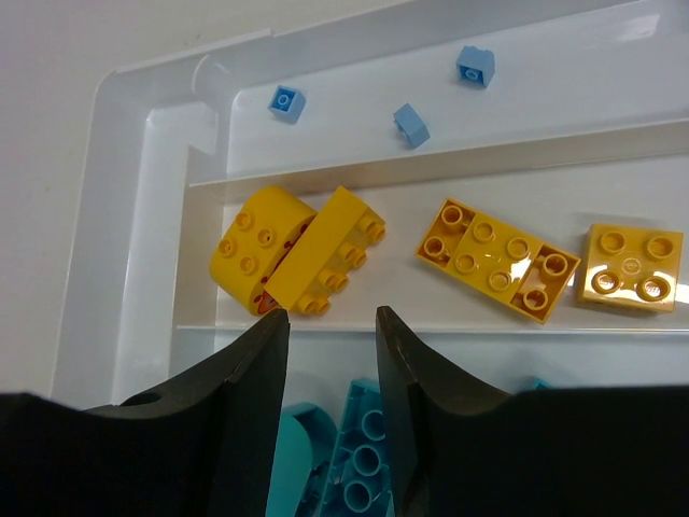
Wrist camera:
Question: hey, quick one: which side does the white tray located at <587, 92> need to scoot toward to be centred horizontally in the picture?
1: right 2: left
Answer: 2

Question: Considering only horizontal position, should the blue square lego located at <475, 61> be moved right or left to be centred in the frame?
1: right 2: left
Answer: 2

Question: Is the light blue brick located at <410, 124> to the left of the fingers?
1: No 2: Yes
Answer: 1

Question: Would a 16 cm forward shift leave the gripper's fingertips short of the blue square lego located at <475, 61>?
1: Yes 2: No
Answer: 2

